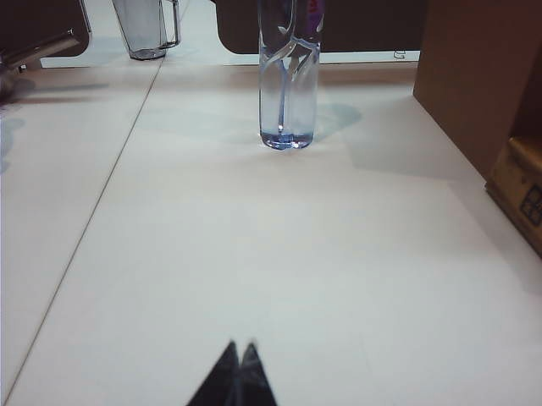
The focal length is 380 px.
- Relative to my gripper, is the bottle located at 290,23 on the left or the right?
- right
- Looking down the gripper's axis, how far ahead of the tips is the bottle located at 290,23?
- 0.326 meters
